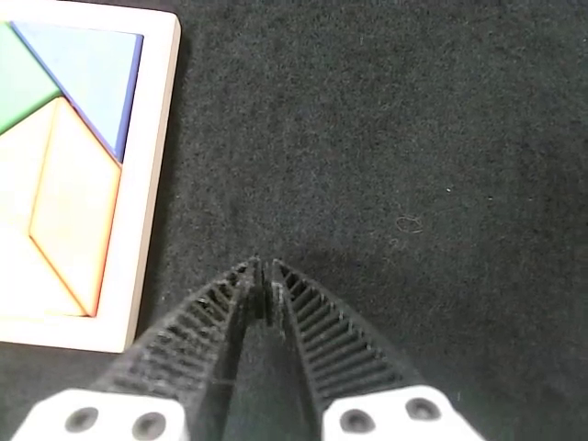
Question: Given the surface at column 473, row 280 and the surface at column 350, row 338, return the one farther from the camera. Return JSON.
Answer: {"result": "surface at column 473, row 280"}

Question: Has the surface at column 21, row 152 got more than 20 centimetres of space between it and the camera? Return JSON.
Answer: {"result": false}

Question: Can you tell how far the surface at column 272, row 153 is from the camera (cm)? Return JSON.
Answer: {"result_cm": 16.1}

